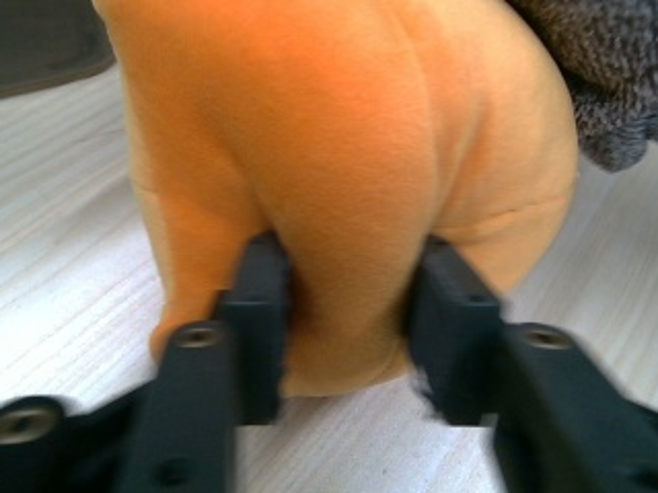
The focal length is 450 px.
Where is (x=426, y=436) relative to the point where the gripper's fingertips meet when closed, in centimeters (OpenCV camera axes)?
(2.8, 5.6, 3.7)

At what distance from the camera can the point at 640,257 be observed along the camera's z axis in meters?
0.211

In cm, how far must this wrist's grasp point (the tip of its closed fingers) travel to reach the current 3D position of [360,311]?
2.3

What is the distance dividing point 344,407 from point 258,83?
0.113 meters

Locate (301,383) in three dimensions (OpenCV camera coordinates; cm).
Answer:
(-0.7, 3.2, 10.5)

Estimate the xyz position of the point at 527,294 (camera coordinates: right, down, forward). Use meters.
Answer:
(0.082, 0.020, 0.189)

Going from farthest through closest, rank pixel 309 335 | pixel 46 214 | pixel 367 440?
pixel 46 214, pixel 367 440, pixel 309 335

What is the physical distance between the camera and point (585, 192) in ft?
0.751

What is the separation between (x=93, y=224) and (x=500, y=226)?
0.148m

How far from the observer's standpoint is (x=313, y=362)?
9.9 centimetres

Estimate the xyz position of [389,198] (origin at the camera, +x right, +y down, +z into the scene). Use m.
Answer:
(0.011, -0.009, 0.079)

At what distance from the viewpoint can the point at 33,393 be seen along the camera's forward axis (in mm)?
137

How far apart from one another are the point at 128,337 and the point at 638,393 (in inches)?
7.46

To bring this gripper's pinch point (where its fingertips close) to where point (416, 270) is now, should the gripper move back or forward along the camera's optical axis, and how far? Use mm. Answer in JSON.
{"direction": "back", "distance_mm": 23}

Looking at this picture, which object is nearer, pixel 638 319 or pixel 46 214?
pixel 46 214

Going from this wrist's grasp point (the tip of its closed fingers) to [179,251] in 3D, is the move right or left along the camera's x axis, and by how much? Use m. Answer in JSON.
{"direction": "left", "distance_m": 0.037}

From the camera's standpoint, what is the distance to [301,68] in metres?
0.073

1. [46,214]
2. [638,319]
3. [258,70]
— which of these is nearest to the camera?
[258,70]

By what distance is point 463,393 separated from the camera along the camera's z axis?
79 mm

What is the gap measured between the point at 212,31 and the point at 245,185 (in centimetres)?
2.8

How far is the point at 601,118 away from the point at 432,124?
0.081m

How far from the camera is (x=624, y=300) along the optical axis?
197mm

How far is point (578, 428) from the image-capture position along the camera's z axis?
53mm

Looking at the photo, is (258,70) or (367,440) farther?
(367,440)

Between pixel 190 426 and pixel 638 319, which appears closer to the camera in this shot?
pixel 190 426

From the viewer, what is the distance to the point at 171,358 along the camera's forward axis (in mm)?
64

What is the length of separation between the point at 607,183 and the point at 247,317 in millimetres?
229
